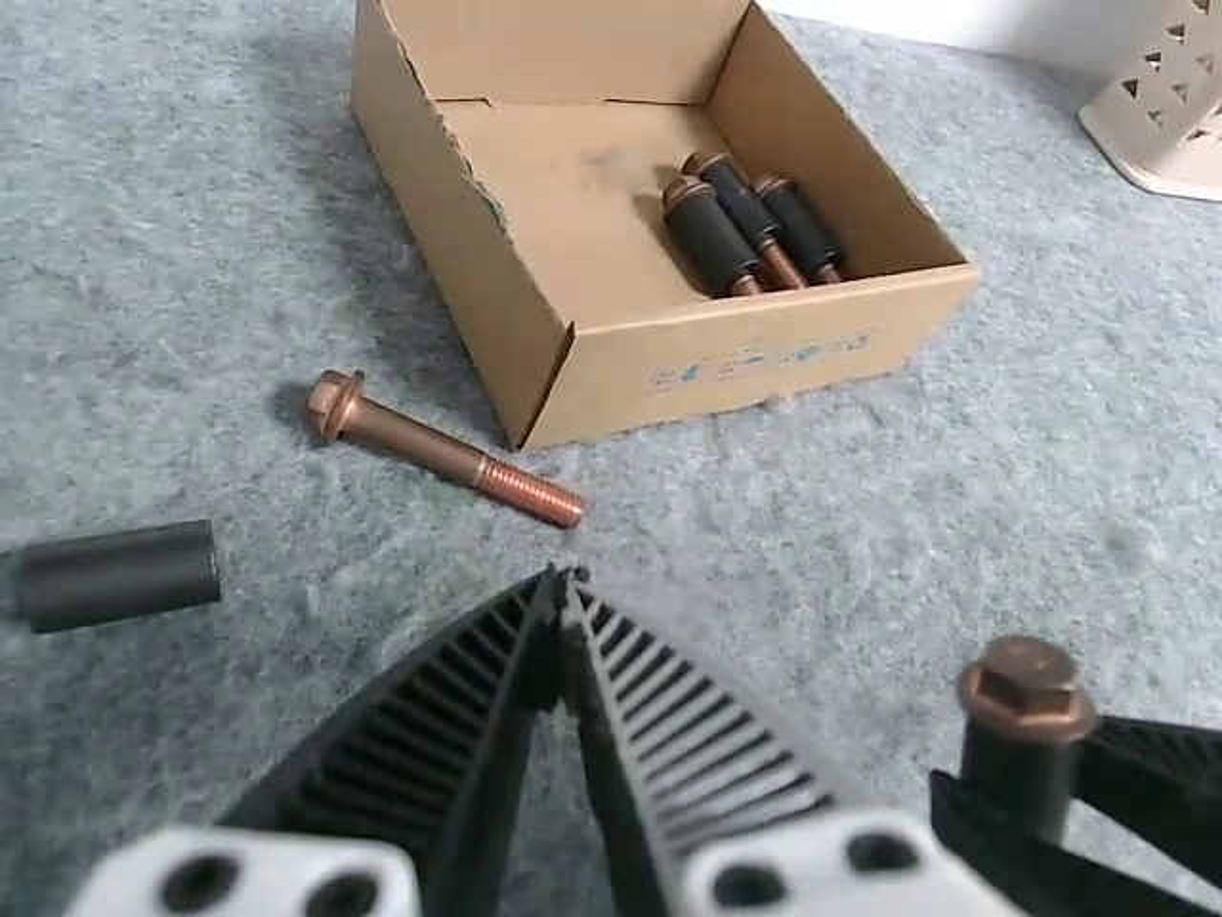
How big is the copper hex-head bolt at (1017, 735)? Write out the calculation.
Real size ≈ 2.7 cm
Edges: (996, 803), (1046, 642)
Size in the image = sqrt((1046 - 996)^2 + (803 - 642)^2) = 169 px
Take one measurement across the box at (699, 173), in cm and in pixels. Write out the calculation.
Real size ≈ 16.1 cm
Edges: (413, 232), (868, 139)
Size in the image = sqrt((868 - 413)^2 + (232 - 139)^2) = 464 px
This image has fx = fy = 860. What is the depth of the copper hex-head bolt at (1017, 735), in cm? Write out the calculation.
Depth = focal length * real size / size in the image = 860 * 2.7 / 169 = 13.7 cm
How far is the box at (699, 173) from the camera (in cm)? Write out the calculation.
Depth = focal length * real size / size in the image = 860 * 16.1 / 464 = 29.8 cm
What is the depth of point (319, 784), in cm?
8.5
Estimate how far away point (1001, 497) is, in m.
0.290
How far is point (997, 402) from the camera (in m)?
0.320
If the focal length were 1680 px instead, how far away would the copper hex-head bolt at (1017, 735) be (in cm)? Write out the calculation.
Depth = focal length * real size / size in the image = 1680 * 2.7 / 169 = 26.8 cm
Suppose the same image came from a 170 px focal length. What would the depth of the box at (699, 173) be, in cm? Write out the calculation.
Depth = focal length * real size / size in the image = 170 * 16.1 / 464 = 5.9 cm
